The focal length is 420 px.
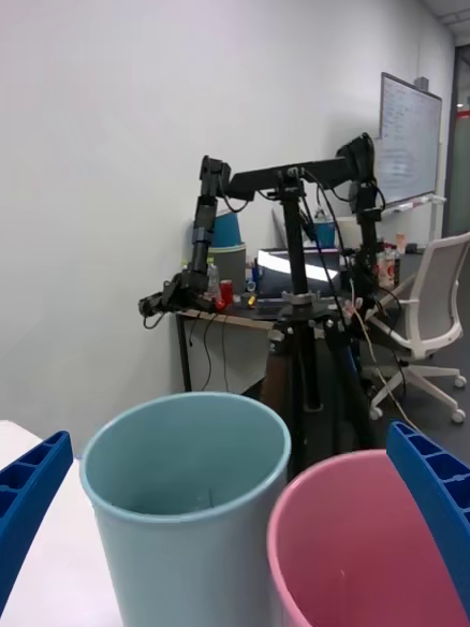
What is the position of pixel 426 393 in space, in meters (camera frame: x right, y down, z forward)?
(1.113, 0.466, 2.449)

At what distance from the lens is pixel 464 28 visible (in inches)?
200.67

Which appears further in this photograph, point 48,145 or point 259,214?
point 259,214

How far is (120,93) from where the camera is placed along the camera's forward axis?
5.296ft

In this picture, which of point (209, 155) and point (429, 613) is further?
point (209, 155)

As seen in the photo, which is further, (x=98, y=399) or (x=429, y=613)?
(x=98, y=399)

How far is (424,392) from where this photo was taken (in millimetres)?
2450

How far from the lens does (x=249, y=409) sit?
1.263 feet

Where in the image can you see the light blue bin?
[189,510]

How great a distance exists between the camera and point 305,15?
8.477 ft

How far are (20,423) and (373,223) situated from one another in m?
1.306

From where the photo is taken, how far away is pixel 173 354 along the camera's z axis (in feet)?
6.553

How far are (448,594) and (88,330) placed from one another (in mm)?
1507

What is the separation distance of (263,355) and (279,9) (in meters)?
1.987

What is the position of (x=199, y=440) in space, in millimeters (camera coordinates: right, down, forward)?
(-35, 125, 411)

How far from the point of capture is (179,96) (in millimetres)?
1852

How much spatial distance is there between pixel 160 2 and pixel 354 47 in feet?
6.607

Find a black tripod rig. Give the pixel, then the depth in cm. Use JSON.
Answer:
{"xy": [297, 296], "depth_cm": 85.9}

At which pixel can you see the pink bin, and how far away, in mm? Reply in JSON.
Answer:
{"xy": [362, 564], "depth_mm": 313}

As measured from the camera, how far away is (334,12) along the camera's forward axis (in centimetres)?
287.2
